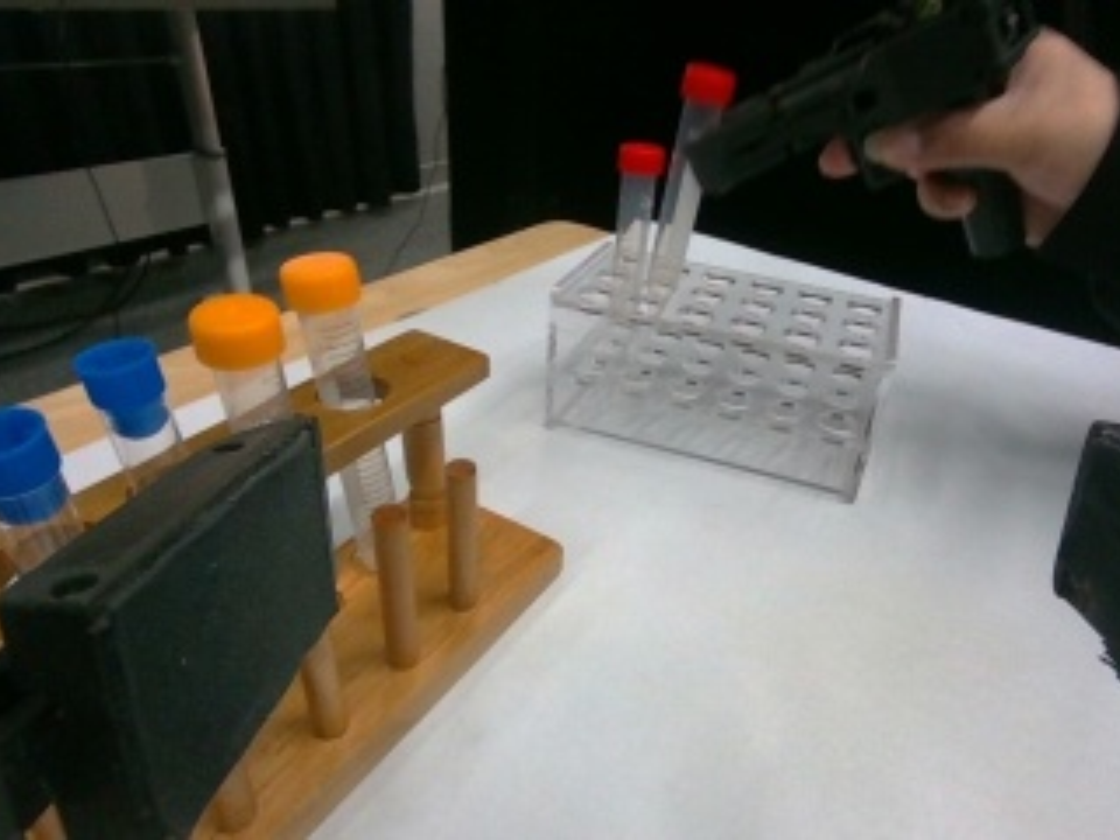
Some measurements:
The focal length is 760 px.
[request] What is the longest dimension of the blue cap @ [113, 365]? Tell me briefly.
[reply] Best guess, 2.3 centimeters.
[request] Say which is more distant from the camera: the blue cap @ [113, 365] or the wooden tube rack. Tell me briefly.
[reply] The wooden tube rack lies farther out.
